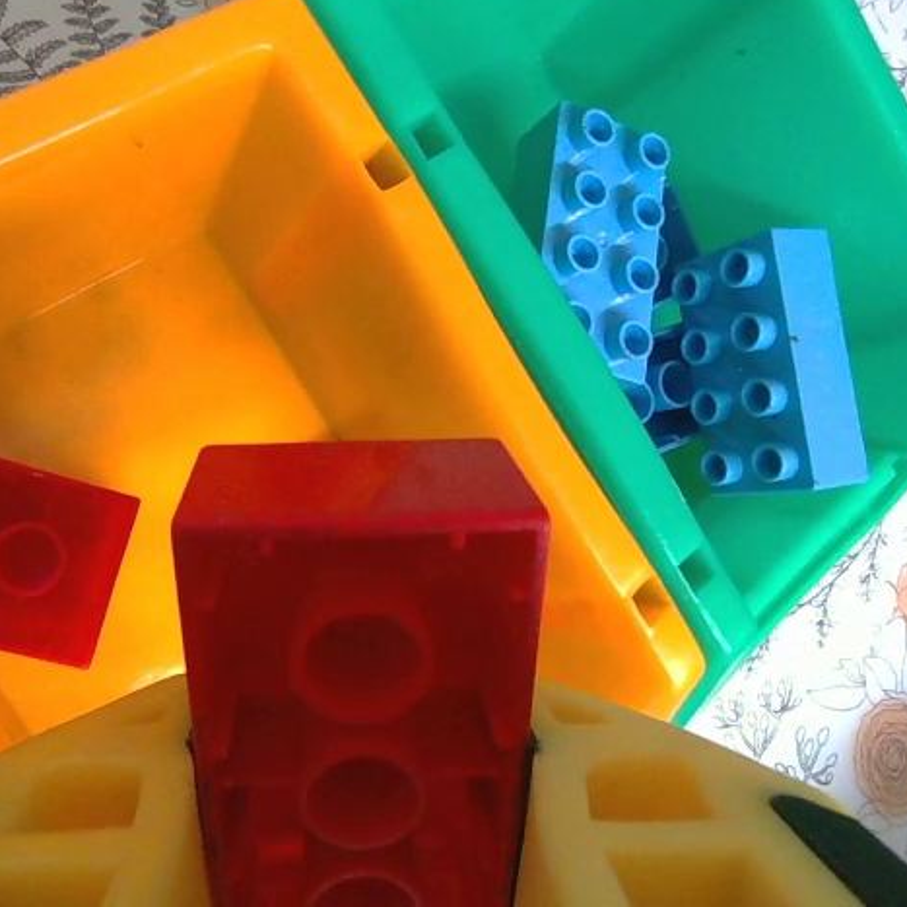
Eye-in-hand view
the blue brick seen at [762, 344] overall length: 2.4 inches
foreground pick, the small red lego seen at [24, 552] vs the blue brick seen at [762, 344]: the small red lego
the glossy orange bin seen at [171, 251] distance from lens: 7.4 inches
